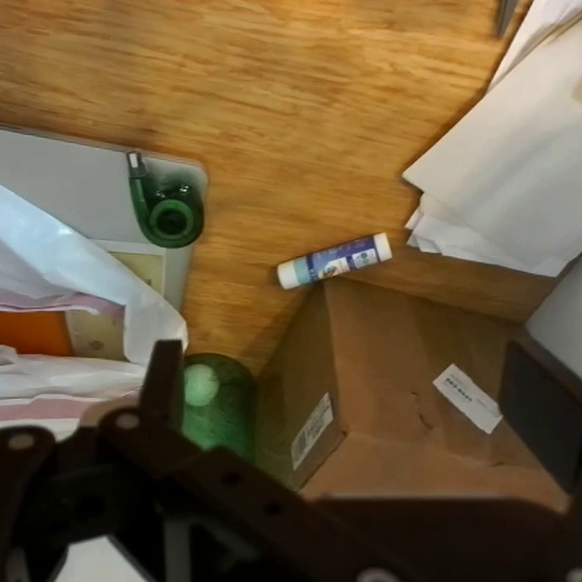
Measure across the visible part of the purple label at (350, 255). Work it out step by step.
True size ≈ 5.8 cm
Edge pixels: (307, 268), (375, 248)
Apparent size = sqrt((375 - 307)^2 + (268 - 248)^2) = 71 px
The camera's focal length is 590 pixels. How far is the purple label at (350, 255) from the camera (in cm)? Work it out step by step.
Distance from the camera = focal length * true size / apparent size = 590 * 5.8 / 71 = 48.2 cm
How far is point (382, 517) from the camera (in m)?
0.091
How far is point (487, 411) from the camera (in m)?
0.465
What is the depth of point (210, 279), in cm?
53.7
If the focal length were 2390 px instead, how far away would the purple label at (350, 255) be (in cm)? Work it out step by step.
Distance from the camera = focal length * true size / apparent size = 2390 * 5.8 / 71 = 195.2 cm
